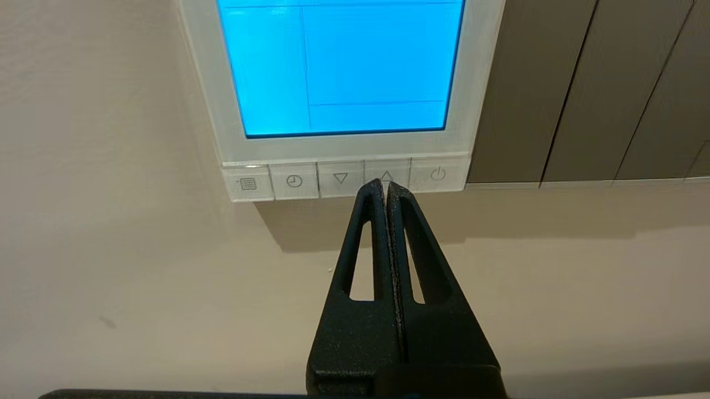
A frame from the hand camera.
Depth to the point at (184,313), please.
Options: 19.6 cm | 4.1 cm | 8.9 cm | 1.9 cm

19.6 cm

Work out which of the point at (548,339) and the point at (682,262) is closer to the camera.
Options: the point at (682,262) | the point at (548,339)

the point at (682,262)

What's the z-distance of the point at (548,342) from the camera?
Options: 48.5 cm | 34.1 cm | 16.9 cm | 24.0 cm

24.0 cm

How much extra depth does the point at (256,317) have over the point at (691,125)?
Options: 4.7 cm | 12.6 cm | 7.7 cm | 20.8 cm

7.7 cm

For this image, determine the depth of the point at (498,300).
Options: 47.0 cm | 70.6 cm | 20.9 cm | 31.3 cm

20.9 cm

